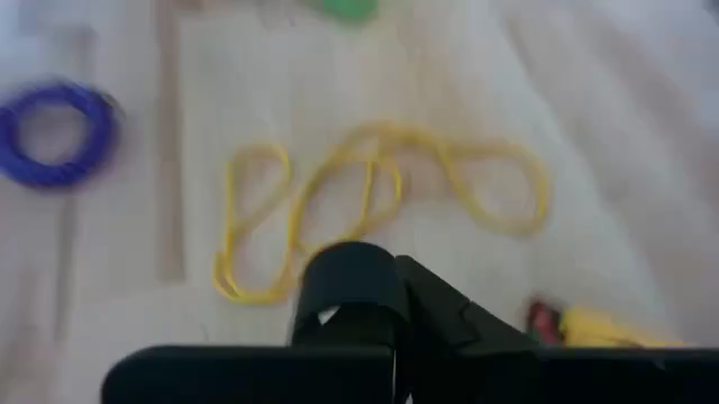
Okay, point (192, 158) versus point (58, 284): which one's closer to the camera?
point (58, 284)

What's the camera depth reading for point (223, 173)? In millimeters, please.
158

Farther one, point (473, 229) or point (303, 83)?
point (303, 83)

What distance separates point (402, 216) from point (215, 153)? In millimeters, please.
88

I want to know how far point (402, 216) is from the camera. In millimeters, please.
152

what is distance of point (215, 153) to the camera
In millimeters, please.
162

